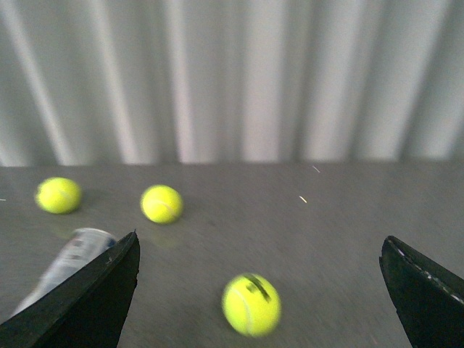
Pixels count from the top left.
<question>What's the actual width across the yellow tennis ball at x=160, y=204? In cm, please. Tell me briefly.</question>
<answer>roughly 7.4 centimeters</answer>
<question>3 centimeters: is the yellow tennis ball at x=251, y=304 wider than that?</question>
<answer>yes</answer>
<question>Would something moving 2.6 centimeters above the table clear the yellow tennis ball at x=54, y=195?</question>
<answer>no</answer>
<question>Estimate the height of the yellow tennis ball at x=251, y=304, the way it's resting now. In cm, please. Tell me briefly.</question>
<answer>I'd say 6.2 centimeters.</answer>
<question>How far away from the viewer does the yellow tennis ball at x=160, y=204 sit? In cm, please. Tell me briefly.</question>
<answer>Roughly 49.5 centimeters from the viewpoint.</answer>
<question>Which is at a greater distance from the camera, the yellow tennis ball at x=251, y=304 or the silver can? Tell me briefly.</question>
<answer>The silver can, it's more distant.</answer>
